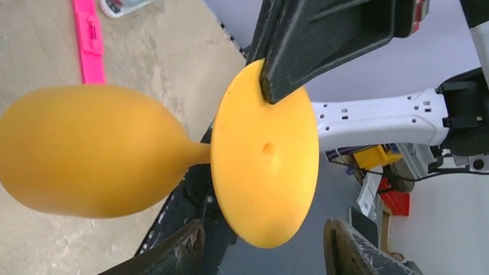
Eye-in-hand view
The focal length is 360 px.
Input: Compute the distance from the fingertips to the pink strip. [inches]
Output: Approximately 16.0 in
